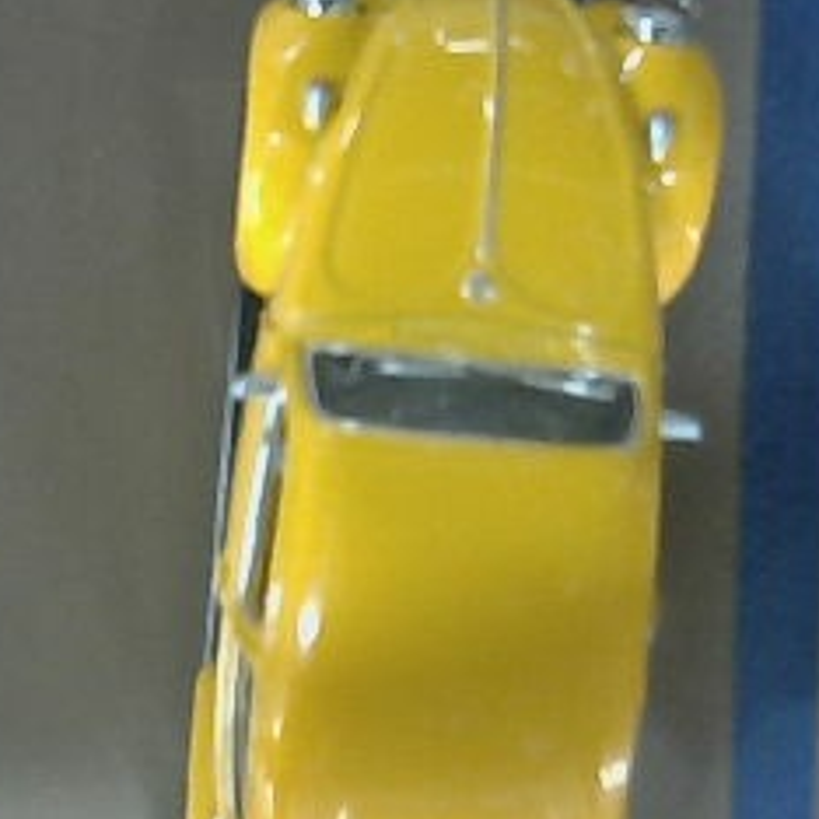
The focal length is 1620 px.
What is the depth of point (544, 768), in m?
0.143
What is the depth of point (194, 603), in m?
0.189
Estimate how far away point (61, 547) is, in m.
0.187
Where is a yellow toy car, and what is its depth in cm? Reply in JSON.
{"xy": [481, 92], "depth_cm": 15.0}
